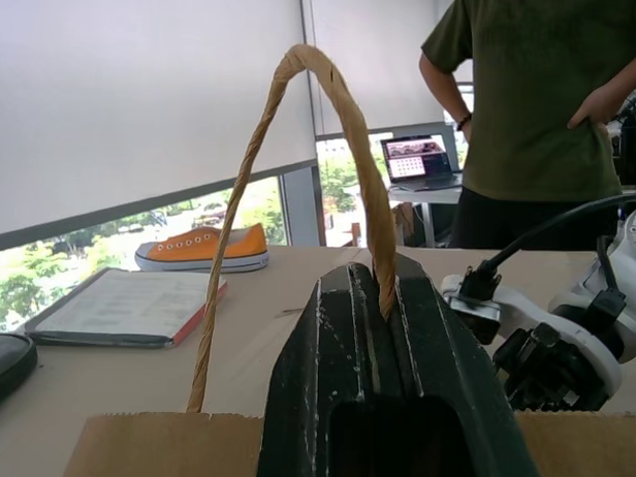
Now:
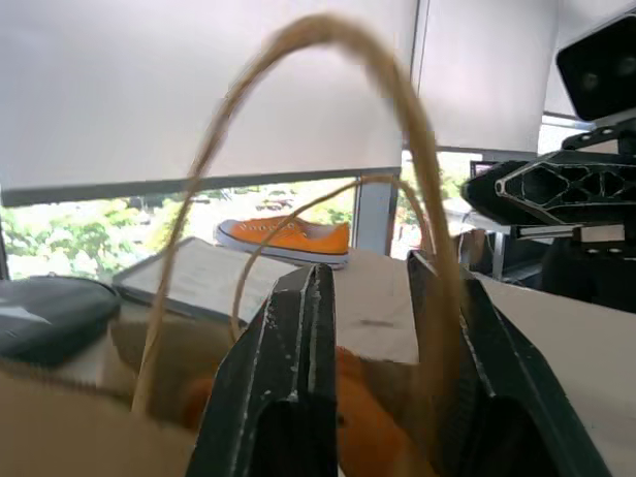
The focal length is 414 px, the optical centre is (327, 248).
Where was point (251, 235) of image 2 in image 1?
[169, 254]
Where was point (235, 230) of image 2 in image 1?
[153, 252]
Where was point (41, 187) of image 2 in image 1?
out of view
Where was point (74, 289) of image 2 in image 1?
out of view
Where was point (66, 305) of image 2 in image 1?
out of view
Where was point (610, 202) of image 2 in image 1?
moved
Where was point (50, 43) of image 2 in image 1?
out of view
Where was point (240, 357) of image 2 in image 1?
on the gripper
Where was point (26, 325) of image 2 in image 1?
out of view
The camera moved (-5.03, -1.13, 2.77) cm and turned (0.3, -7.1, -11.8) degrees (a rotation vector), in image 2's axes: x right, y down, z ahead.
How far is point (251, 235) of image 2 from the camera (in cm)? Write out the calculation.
Match in image 1: (169, 254)
Lens distortion: small
Corrected for the turn = (169, 254) rotated by (-0.3, 7.1, 11.8) degrees = (227, 230)
Parallax in x = 227 − 251 = -24 px
Pixels from centre = 227 − 327 = -100 px
Depth = (focal length × move right − pixels from centre × move ahead) / parallax = (414 × (-5.03) − (-100) × 2.77) / (-24) = (-2082.42 − (-277)) / (-24) = -1805.42 / (-24) = 75.2 cm
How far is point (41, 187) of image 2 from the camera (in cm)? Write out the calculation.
Match in image 1: out of view, so can't triangulate
Estimated depth ≈ 66.8 cm
